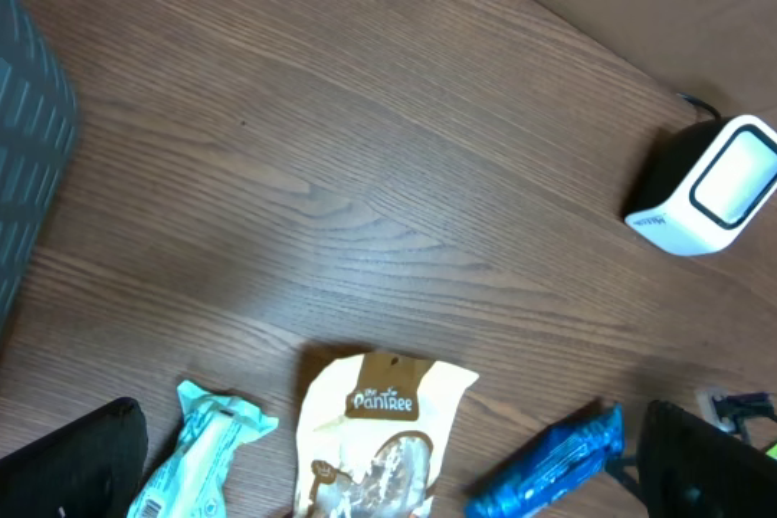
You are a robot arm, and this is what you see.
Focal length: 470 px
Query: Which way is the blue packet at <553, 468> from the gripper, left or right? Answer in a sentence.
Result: To line up with the blue packet at <553, 468>, the gripper must shift right.
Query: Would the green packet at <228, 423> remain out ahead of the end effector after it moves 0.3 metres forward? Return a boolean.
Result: False
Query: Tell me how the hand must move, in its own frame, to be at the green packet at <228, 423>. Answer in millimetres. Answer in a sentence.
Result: Measured from the fingertips in the gripper's frame, the green packet at <228, 423> lies 116 millimetres to the left, 188 millimetres down and 185 millimetres forward.
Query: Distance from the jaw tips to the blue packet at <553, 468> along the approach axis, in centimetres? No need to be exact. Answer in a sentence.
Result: The remaining forward travel before the fingers are even with the blue packet at <553, 468> is 24 centimetres.
